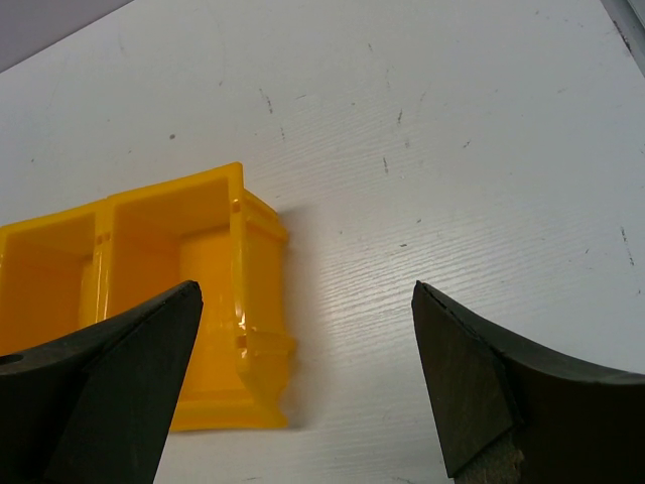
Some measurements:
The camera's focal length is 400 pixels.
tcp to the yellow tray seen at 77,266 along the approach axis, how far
15.1 cm more.
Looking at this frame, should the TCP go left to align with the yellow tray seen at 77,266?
Yes.
